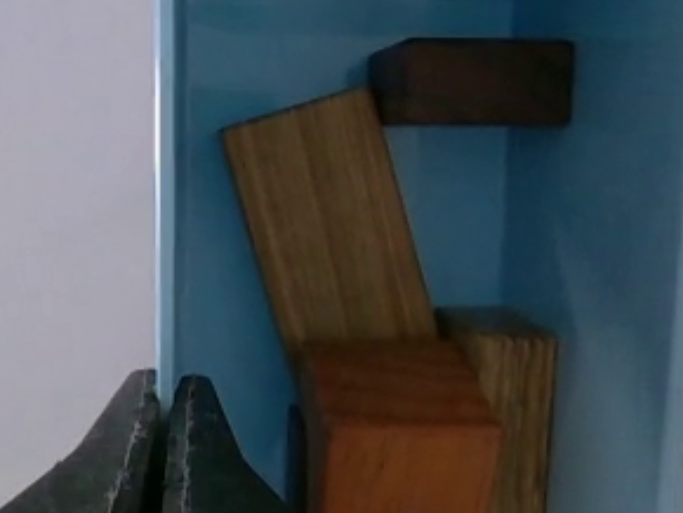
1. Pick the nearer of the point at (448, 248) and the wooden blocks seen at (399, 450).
It looks like the wooden blocks seen at (399, 450) is nearer.
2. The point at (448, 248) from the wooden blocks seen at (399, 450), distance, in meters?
Somewhere around 0.053 m.
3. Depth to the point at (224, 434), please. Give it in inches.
About 4.4 in.
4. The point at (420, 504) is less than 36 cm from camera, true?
Yes
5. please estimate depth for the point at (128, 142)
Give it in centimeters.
Somewhere near 50.6 cm.
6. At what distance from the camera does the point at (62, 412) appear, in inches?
Its depth is about 22.4 in.
